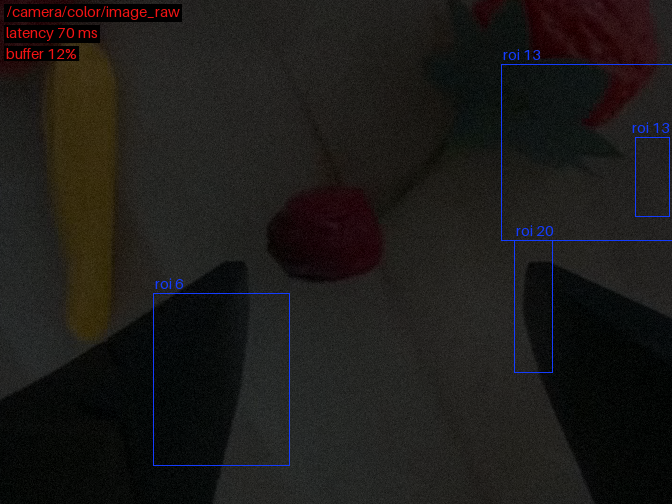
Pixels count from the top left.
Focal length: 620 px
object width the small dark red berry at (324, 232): 2 cm
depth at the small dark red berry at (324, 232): 12 cm
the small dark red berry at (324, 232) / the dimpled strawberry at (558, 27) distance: 5 cm
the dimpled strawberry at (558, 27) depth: 10 cm
